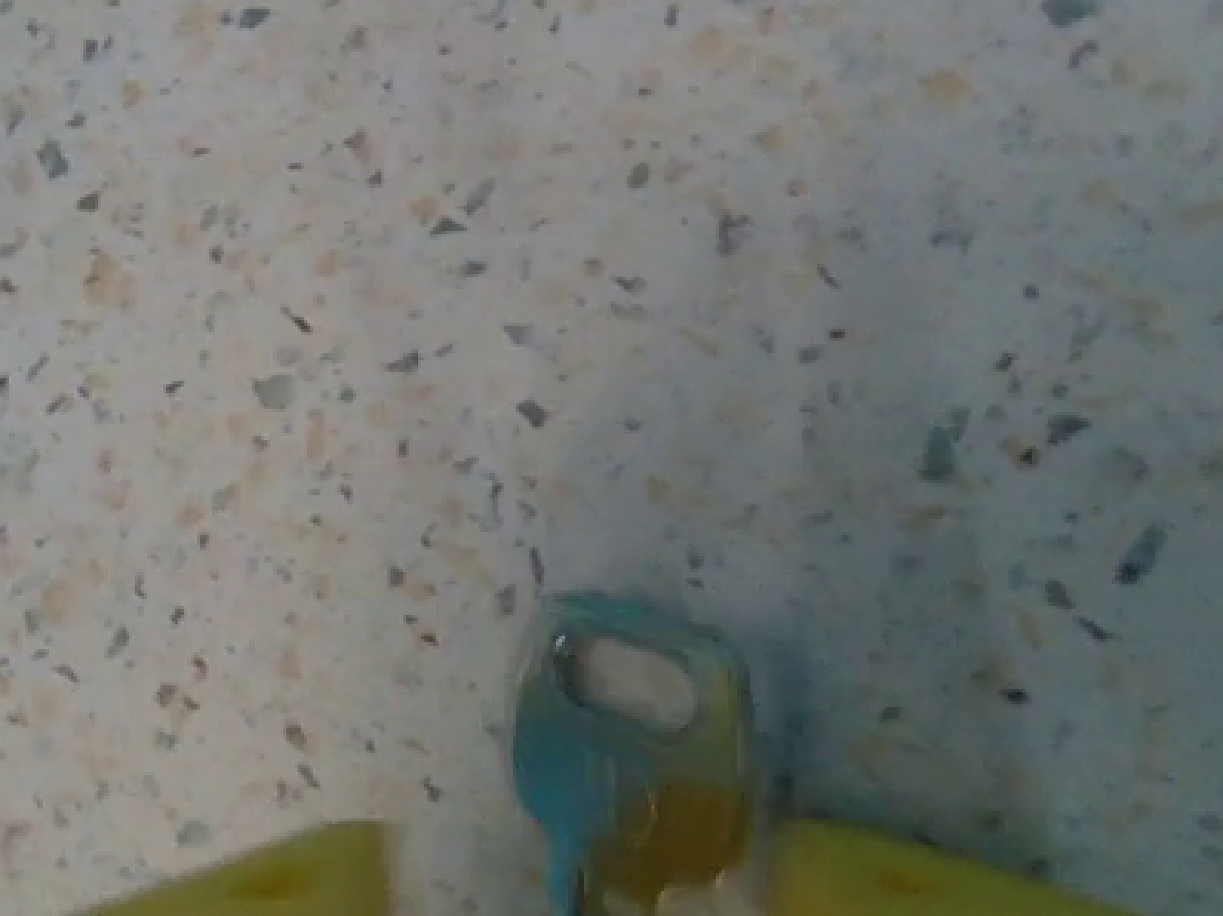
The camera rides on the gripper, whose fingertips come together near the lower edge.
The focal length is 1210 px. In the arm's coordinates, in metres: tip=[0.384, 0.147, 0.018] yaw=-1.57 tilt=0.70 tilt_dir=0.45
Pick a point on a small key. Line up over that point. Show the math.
Small key: pixel (628, 748)
Where the gripper would land: (608, 871)
Offset right in the image ≈ 0.002 m
Offset up in the image ≈ 0.010 m
Image right, in the arm's axes = (cos(yaw), sin(yaw)) = (cos(-1.57), sin(-1.57)) = (0.001, -1.000)
Image up, in the arm's axes = (-sin(yaw), cos(yaw)) = (1.000, 0.001)
Move = offset right × image right + offset up × image up = 0.002 × (0.001, -1.000) + 0.010 × (1.000, 0.001) = (0.010, -0.002) m
New position = tip + move = (0.384, 0.147) + (0.010, -0.002) = (0.394, 0.145) m
Length of the move = √(0.010² + (-0.002)²) = 0.010 m
Lined up before the move (within 0.02 m)? 0.010 < 0.02, so yes
